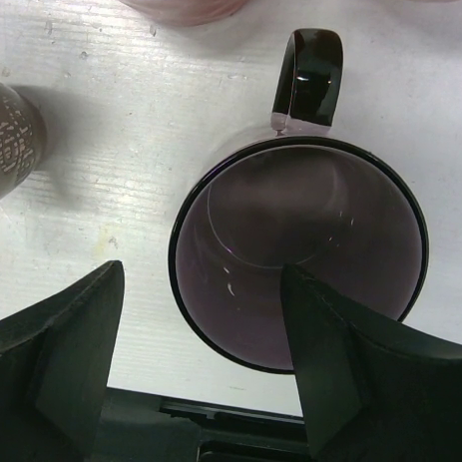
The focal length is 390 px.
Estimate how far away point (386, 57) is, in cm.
18.9
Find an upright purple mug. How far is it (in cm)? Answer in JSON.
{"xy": [296, 252], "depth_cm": 21.8}
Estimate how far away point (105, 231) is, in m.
0.227
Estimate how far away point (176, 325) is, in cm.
24.4
